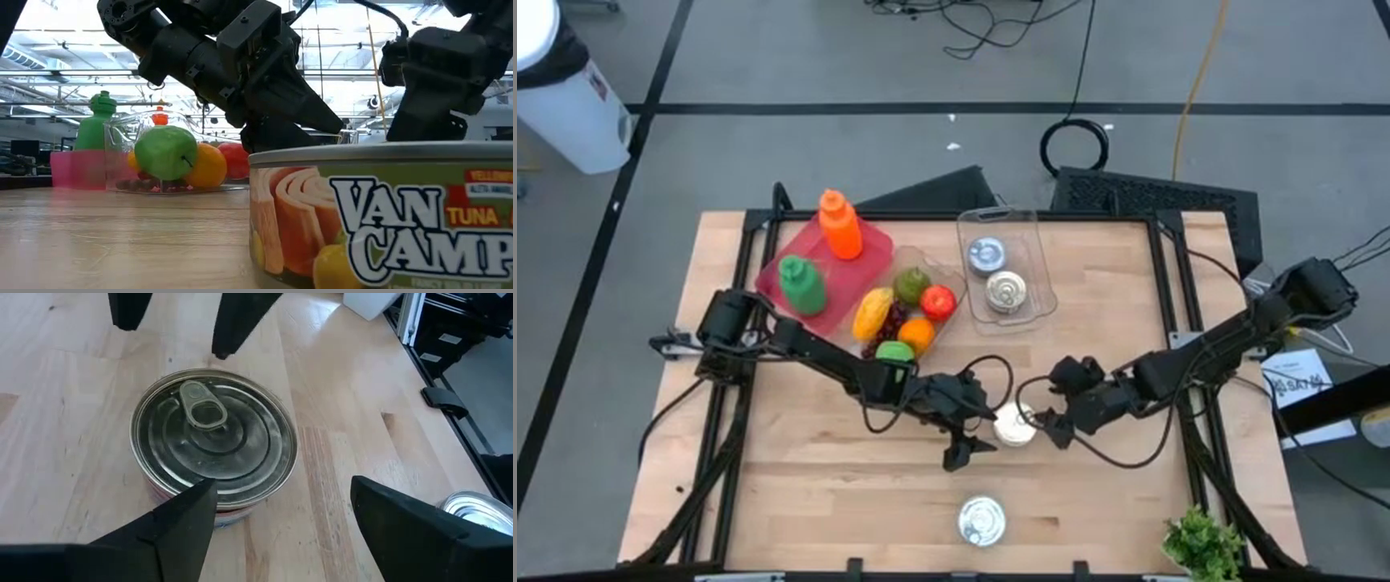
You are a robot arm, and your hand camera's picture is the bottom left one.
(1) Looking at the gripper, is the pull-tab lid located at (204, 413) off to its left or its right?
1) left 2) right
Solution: 1
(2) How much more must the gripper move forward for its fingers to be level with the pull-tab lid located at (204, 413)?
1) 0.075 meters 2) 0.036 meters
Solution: 2
